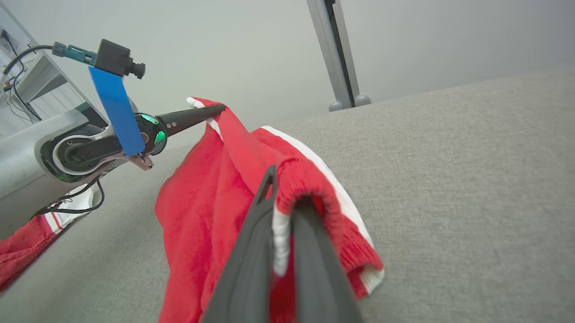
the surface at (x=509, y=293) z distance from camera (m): 0.101
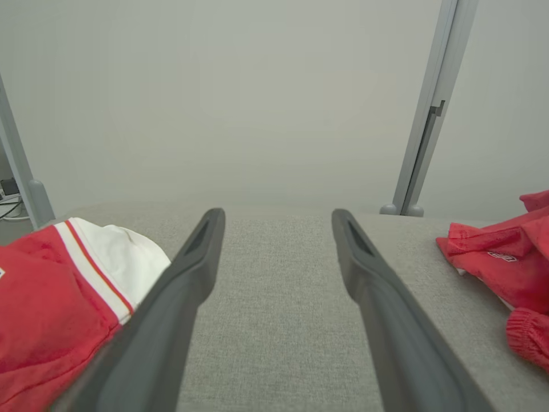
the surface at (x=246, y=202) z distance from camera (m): 0.746
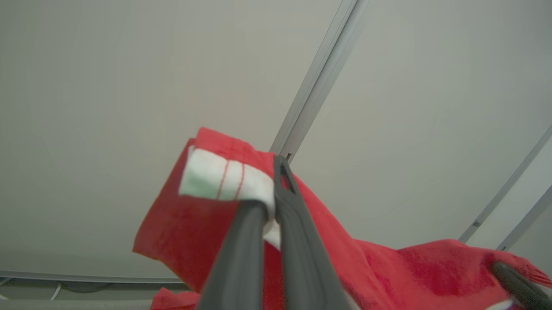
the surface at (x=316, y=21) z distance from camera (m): 0.378
